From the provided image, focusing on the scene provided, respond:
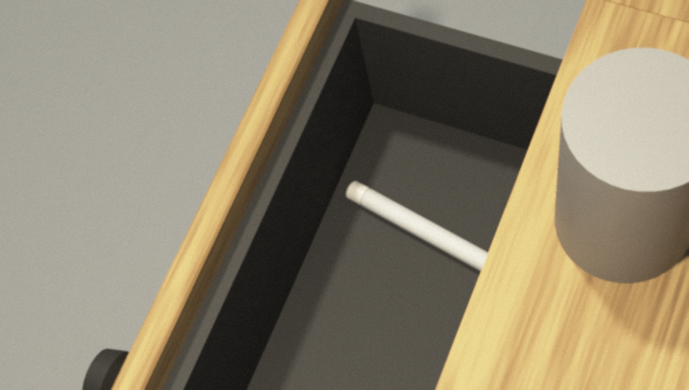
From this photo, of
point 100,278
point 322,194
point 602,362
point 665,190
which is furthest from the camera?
point 100,278

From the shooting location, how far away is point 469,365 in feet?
1.425

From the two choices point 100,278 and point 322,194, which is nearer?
point 322,194

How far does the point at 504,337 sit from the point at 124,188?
20.22 inches

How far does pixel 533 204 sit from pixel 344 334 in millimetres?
143

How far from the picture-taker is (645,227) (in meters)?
0.392

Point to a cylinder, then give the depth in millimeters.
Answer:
(626, 166), 372 millimeters

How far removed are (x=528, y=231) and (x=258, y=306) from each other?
141 mm

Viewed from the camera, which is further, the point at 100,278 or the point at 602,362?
the point at 100,278

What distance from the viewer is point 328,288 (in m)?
0.576

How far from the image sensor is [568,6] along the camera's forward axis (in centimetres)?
91.6

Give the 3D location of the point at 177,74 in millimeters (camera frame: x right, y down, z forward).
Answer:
(-126, -91, 934)

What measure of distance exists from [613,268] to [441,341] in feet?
0.476

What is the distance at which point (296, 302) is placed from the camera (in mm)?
575

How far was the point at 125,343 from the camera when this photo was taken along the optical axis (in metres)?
0.850

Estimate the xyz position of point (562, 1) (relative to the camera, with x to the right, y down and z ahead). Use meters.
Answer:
(0.161, -0.143, 0.918)

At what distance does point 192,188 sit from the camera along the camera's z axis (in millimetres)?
893

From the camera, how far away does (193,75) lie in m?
0.932
